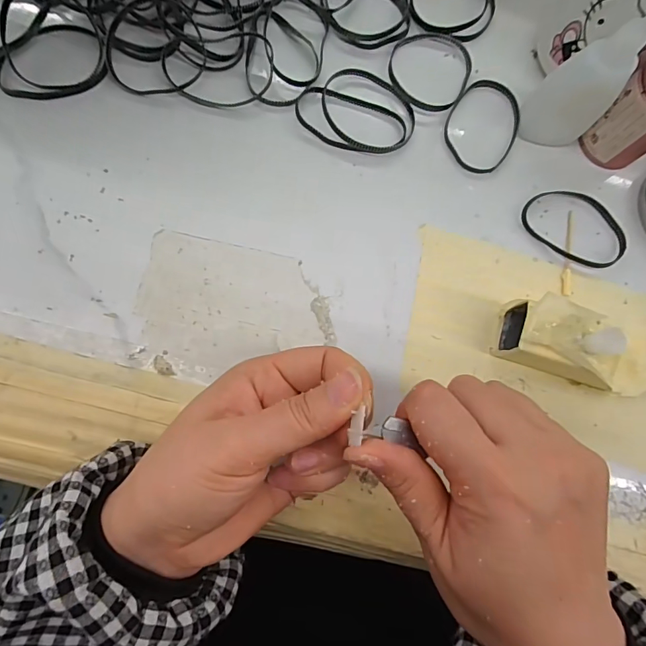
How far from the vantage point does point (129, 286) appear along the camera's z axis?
251 millimetres

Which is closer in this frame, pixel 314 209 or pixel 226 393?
pixel 226 393

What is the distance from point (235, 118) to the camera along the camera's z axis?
0.907 ft

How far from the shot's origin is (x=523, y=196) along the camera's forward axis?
287 mm

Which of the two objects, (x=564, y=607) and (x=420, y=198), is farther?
(x=420, y=198)

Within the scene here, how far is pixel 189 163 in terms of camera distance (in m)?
0.271

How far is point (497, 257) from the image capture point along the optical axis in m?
0.278

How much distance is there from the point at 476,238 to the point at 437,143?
70 millimetres

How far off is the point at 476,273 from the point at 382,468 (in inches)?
6.41

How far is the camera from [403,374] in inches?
10.16

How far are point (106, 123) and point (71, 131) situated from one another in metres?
0.022

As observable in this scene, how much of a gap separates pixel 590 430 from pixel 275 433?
21.1cm

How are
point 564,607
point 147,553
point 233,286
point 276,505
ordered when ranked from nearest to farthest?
point 564,607 → point 147,553 → point 276,505 → point 233,286

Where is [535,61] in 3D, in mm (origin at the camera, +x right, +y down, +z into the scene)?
(151, -186, 304)

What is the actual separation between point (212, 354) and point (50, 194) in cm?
13.8

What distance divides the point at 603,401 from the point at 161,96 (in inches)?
13.40

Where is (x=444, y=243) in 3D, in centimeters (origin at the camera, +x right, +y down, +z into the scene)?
(7.9, -5.2, 27.7)

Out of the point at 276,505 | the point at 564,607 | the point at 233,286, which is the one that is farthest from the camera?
the point at 233,286

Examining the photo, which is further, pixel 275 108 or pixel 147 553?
pixel 275 108

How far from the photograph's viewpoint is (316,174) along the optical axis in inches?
10.76

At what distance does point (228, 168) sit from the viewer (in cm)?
27.2

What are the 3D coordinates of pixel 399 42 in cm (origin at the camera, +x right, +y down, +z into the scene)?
(5.3, -19.4, 29.6)

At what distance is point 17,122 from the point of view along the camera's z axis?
263 mm
